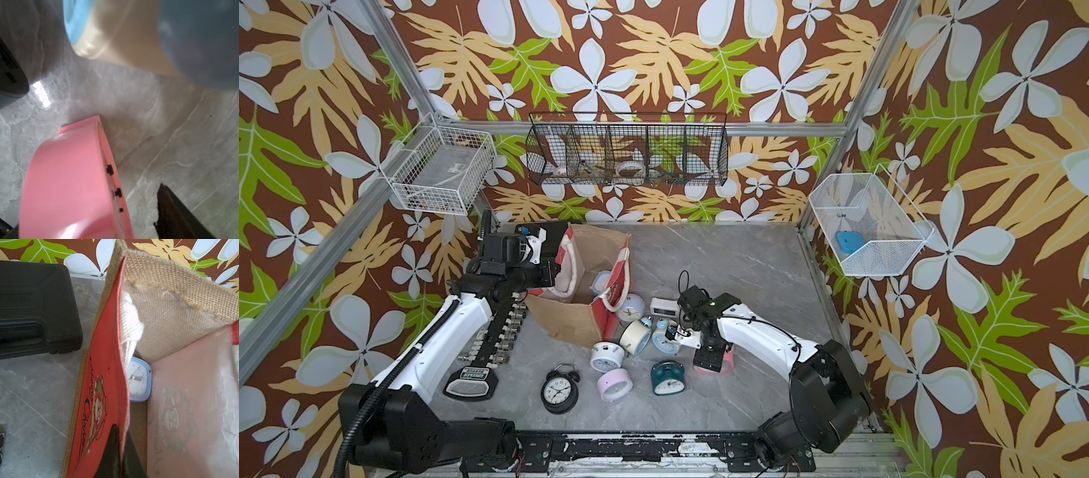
I'm aiming for the pink alarm clock at (68, 176): left or right from here?
=> Left, that's it.
vertical offset of the pink alarm clock at (68, 176) from the tool axis in the end effector's frame? Report lengths in cm.
=> Looks like 3.0 cm up.
